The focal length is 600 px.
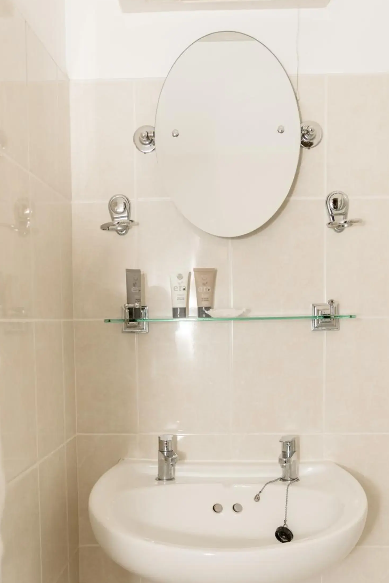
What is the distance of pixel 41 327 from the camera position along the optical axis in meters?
1.12

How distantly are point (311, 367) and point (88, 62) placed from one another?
861 mm

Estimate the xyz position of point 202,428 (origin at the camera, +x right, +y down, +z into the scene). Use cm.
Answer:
(2, 32, 137)

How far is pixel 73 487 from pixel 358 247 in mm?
848

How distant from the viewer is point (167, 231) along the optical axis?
138cm

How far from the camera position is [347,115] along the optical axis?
1.39 meters

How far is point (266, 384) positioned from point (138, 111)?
0.69 metres

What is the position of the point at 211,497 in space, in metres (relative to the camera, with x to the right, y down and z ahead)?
(0.04, 0.44, 1.25)

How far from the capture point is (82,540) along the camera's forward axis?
137 cm

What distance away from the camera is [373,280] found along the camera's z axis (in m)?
1.38

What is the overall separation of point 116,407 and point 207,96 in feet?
2.43

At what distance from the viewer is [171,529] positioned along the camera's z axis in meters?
1.23

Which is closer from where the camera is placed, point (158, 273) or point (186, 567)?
point (186, 567)

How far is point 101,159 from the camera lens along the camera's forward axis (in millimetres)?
1385

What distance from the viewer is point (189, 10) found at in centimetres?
138

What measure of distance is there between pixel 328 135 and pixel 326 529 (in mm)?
844

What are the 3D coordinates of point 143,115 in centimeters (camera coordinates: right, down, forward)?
(-12, -40, 139)

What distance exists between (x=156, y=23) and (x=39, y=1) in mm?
305

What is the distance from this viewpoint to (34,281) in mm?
1082

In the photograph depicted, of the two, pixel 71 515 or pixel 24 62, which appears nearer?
pixel 24 62
